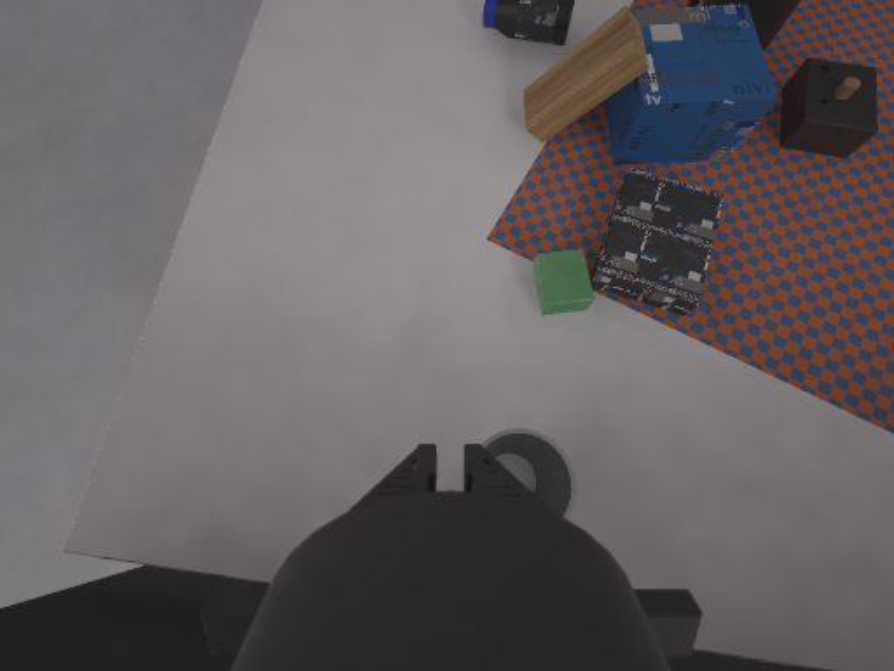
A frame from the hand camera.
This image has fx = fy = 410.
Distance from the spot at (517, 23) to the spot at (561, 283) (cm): 31 centimeters
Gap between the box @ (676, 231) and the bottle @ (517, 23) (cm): 18 centimeters
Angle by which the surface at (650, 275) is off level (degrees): 0°
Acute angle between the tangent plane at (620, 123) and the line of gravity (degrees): 0°
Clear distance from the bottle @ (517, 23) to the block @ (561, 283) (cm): 26 centimeters
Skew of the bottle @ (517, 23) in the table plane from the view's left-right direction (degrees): 15°
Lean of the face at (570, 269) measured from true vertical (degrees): 90°
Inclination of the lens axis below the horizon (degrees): 72°
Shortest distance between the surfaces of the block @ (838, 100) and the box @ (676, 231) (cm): 11 centimeters
